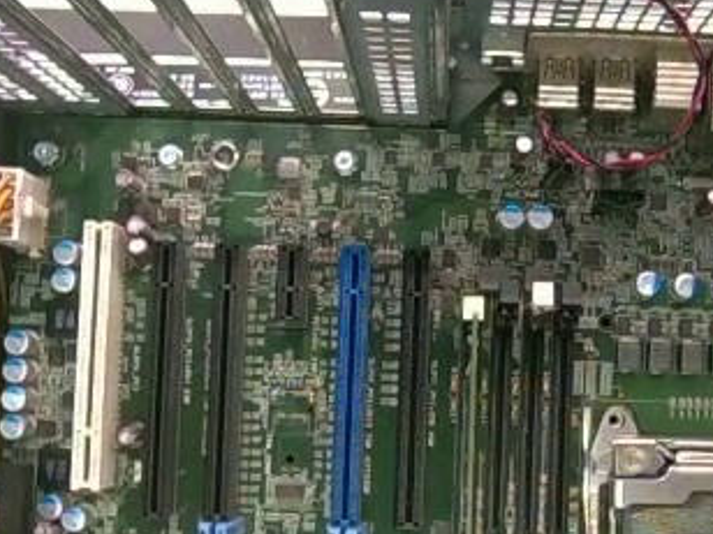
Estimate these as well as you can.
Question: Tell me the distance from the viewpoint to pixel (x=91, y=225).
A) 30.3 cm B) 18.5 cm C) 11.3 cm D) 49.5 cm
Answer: A)

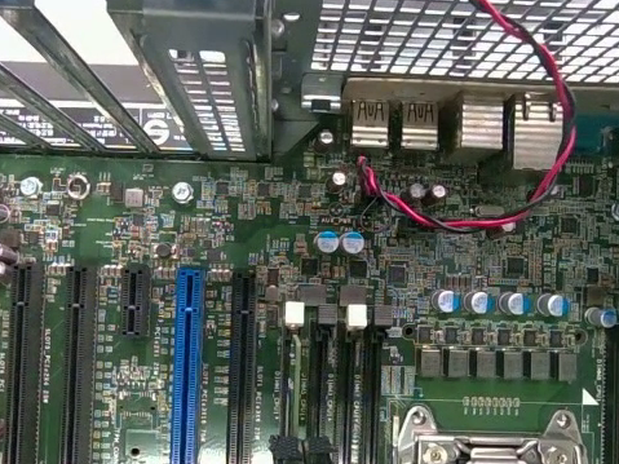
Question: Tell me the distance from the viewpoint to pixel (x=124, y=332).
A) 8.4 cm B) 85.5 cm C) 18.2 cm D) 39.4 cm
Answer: C)

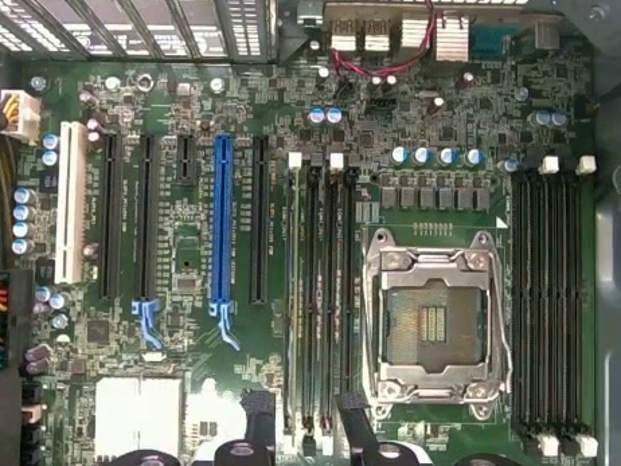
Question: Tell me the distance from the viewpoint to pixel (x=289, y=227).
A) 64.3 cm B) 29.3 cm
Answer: B)

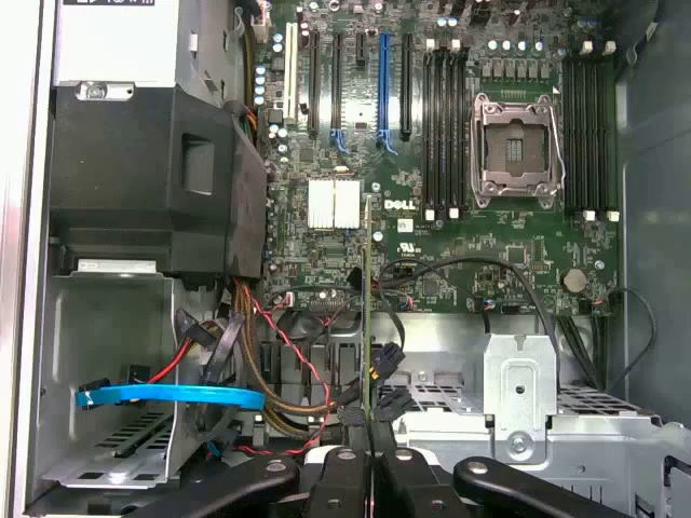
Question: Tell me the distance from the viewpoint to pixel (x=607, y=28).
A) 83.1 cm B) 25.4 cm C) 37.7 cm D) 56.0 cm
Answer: C)

